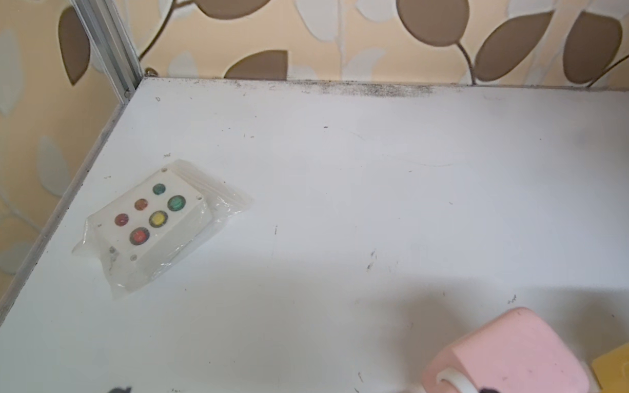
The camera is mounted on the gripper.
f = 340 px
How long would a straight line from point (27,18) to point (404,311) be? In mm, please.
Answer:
453 millimeters.
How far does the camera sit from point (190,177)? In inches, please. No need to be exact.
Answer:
14 inches.
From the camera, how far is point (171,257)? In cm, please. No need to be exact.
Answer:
30 centimeters.
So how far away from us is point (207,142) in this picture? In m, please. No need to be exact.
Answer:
0.41 meters.
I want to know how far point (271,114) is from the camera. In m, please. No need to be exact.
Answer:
0.45 meters.
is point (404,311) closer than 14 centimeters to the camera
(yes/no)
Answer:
No.
